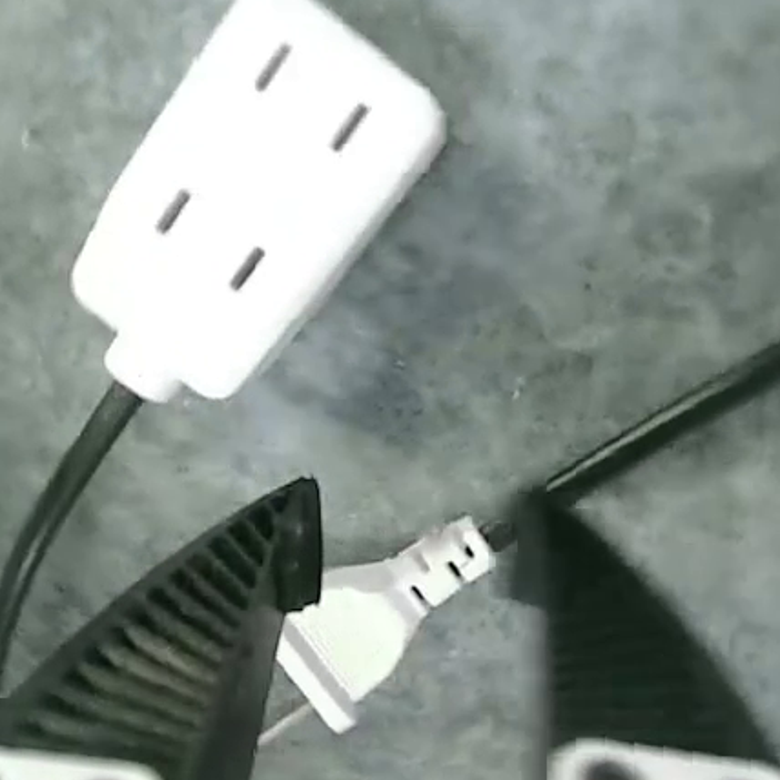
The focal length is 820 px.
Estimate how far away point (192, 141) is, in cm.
10.4
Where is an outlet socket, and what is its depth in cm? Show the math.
Pixel: (259, 186)
Edges: (107, 368), (365, 40)
Span in the image = sqrt((365 - 107)^2 + (368 - 40)^2) = 417 px
Physical span ≈ 5.8 cm
Distance from the camera = focal length * physical span / span in the image = 820 * 5.8 / 417 = 11.4 cm
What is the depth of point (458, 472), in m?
0.133
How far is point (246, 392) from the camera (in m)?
0.133
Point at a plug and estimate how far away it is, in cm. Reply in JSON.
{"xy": [356, 629], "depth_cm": 13.3}
